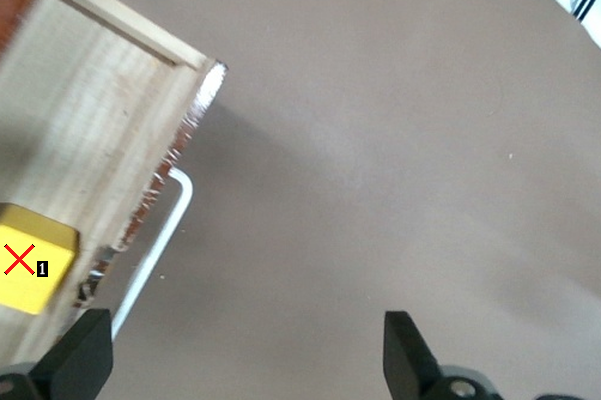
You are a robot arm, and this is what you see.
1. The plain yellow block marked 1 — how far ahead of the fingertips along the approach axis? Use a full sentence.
Projected onto the approach axis, the distance from the fingertips to the plain yellow block marked 1 comes to 5.1 inches.
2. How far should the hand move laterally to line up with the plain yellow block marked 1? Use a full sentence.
The horizontal offset in the image from the tool tip to the plain yellow block marked 1 is 6.1 inches left.
